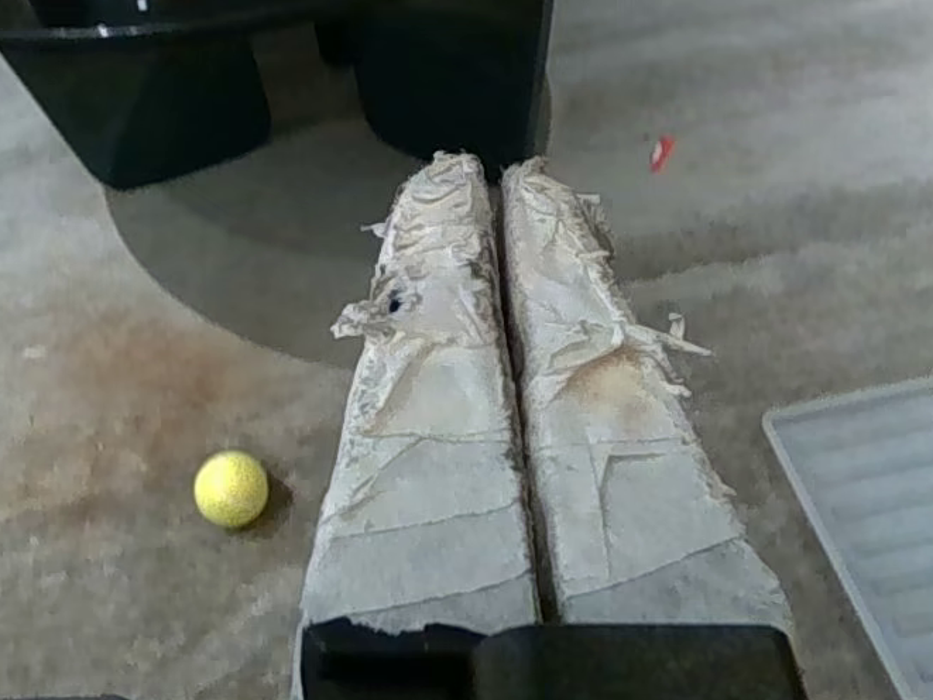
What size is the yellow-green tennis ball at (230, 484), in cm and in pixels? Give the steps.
Real span ≈ 6.8 cm
Opposite edges: (230, 450), (230, 528)
Span in the image = 528 − 450 = 78 px
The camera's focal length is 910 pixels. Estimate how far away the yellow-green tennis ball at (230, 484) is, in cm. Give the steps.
Depth = focal length × real span / span in the image = 910 × 6.8 / 78 = 79.3 cm
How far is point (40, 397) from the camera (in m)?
0.981
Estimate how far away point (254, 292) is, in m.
1.050
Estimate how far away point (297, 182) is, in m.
1.182
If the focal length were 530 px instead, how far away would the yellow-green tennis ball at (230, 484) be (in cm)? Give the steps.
Depth = focal length × real span / span in the image = 530 × 6.8 / 78 = 46.2 cm
